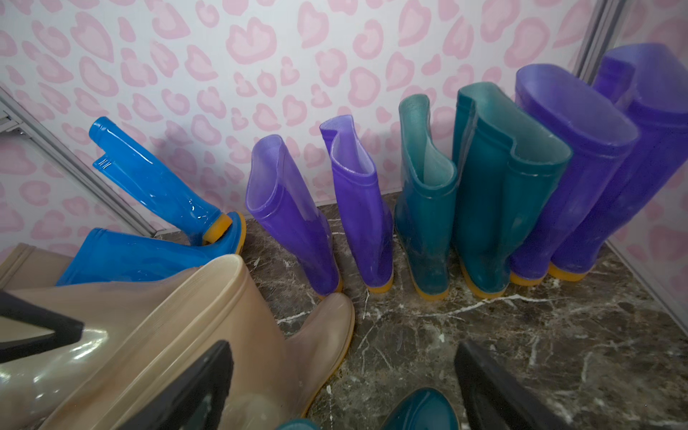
Centering the tool tip on the glossy dark teal rubber boot located at (424, 211) calls for a sideways translation of 8 centimeters to the right.
The distance from the fingertips to the purple rain boot located at (364, 211) is 21 centimeters.
Ignoring sideways offset, the glossy dark teal rubber boot located at (424, 211) is ahead of the fingertips along the tool axis by 16 centimeters.
